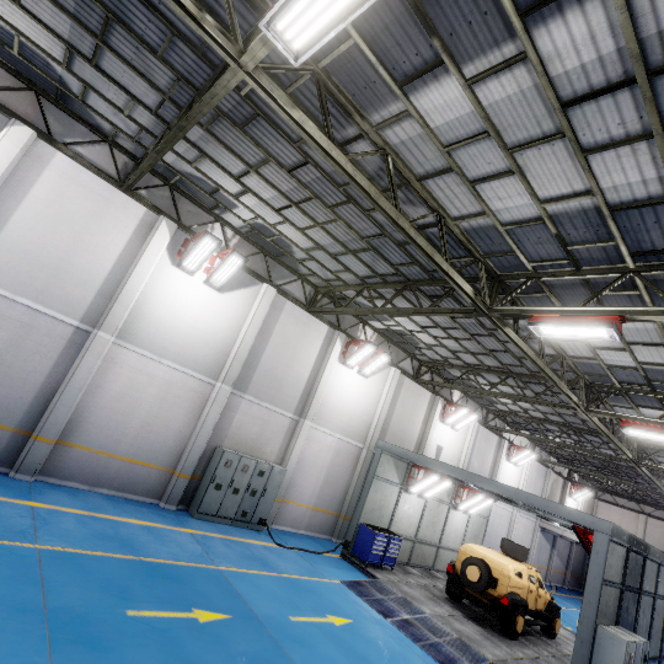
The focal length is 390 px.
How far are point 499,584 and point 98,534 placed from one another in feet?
40.3

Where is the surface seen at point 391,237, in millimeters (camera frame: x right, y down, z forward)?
(1568, -2497, 10325)

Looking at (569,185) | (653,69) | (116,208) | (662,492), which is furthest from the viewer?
(662,492)

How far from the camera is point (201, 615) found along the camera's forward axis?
24.4 feet

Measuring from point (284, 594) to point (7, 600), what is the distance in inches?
235

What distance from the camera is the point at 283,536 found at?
14.6m

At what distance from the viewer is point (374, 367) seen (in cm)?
1751

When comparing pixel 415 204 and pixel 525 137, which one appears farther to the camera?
pixel 415 204

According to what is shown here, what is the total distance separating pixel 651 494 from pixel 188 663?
125ft

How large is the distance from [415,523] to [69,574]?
14043 millimetres

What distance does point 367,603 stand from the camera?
1154 cm

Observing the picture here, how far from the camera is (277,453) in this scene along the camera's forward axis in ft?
49.7

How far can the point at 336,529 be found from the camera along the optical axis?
17119mm

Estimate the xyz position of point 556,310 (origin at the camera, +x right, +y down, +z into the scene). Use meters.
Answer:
(4.91, -0.49, 8.69)

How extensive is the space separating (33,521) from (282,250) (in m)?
9.85

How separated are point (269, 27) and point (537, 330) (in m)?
7.77

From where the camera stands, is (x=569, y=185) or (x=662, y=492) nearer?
(x=569, y=185)

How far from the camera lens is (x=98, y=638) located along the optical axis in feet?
18.9

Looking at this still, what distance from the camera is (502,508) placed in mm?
26612

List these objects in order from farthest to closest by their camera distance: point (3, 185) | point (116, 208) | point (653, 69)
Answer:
point (116, 208) → point (3, 185) → point (653, 69)

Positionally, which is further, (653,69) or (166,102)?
(166,102)

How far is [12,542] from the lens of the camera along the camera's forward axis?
7.18m

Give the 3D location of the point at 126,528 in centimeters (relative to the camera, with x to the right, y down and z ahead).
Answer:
(-508, 482, 978)
